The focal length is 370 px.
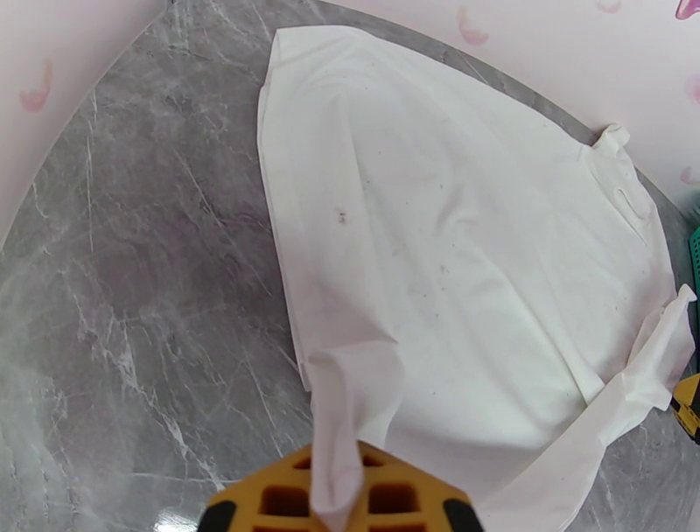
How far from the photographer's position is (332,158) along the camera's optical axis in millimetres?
295

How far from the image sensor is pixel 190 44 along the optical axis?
0.309 m

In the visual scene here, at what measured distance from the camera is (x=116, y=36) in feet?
0.980

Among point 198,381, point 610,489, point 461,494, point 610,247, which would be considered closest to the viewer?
point 461,494

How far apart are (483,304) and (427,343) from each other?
0.206 feet

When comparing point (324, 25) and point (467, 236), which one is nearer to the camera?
point (467, 236)

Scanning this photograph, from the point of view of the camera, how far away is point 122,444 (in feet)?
0.650

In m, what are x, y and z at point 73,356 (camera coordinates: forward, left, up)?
(0.206, 0.193, -0.059)

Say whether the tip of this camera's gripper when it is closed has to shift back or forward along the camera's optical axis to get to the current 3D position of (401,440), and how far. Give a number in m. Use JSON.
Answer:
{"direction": "forward", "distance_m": 0.150}

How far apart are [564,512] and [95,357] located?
0.403 meters

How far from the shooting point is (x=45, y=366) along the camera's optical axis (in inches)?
7.79

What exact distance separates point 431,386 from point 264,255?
0.507 feet

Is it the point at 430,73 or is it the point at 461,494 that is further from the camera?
the point at 430,73

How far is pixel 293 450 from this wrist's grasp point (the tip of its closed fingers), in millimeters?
154

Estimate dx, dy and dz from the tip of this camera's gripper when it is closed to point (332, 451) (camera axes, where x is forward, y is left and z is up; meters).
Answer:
(-0.016, 0.004, 0.010)

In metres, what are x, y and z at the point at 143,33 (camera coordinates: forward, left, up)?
(0.304, 0.229, 0.280)

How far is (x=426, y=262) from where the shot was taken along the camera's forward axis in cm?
28.6

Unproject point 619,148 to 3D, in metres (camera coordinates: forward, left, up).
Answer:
(0.424, -0.450, 0.203)

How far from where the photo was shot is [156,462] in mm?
200

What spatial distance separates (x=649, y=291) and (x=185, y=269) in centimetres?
53.8

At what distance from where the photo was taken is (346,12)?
1.213ft

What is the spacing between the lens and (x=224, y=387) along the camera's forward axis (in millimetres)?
228

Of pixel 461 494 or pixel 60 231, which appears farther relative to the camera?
pixel 60 231

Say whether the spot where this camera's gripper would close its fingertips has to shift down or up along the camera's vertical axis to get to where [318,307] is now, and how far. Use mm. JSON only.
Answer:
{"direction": "up", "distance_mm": 26}

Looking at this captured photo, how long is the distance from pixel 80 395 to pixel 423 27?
536mm

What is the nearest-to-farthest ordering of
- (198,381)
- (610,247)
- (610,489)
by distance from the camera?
(198,381)
(610,489)
(610,247)

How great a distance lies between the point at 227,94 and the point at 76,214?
172 mm
